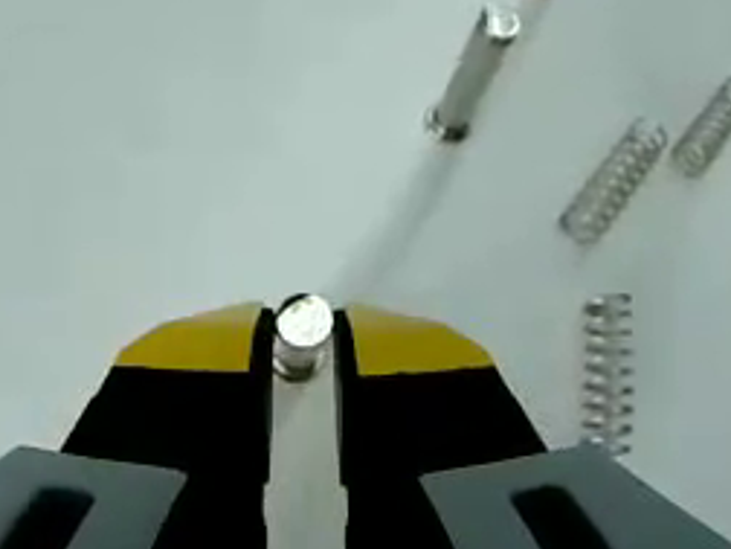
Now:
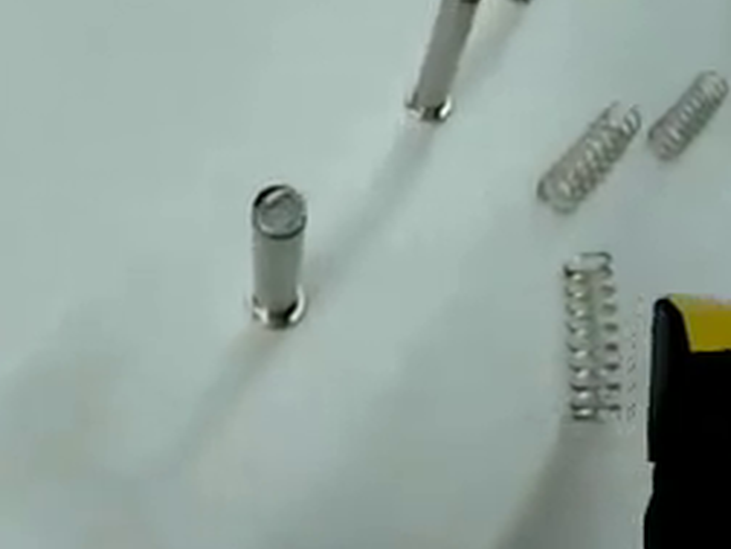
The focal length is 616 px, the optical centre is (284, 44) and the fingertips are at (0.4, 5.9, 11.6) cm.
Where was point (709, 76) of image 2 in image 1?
out of view
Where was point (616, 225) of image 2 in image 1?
[636, 258]
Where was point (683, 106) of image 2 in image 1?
[707, 118]
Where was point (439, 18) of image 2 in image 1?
[467, 53]
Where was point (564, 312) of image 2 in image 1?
[583, 356]
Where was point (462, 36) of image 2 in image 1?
[492, 69]
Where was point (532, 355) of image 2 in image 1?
[551, 400]
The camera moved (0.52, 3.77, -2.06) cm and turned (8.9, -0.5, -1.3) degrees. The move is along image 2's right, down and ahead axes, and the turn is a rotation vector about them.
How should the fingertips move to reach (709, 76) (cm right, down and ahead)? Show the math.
Match in image 1: out of view, so can't triangulate
Depth by eye ≈ 21.6 cm
Right of the camera ≈ 18.0 cm
Down from the camera ≈ 1.4 cm
From the fingertips = (right, down, depth) - fingertips = (18.0, 1.4, 21.6) - (0.4, 5.9, 11.6) = (17.6, -4.5, 10.0) cm
Between the fingers? no
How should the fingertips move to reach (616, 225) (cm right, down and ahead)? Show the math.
Match in image 1: (636, 258)
Lens distortion: too large to triangulate
Depth by eye ≈ 18.2 cm
Right of the camera ≈ 11.4 cm
Down from the camera ≈ 6.2 cm
From the fingertips = (right, down, depth) - fingertips = (11.4, 6.2, 18.2) - (0.4, 5.9, 11.6) = (11.0, 0.3, 6.6) cm
Between the fingers? no
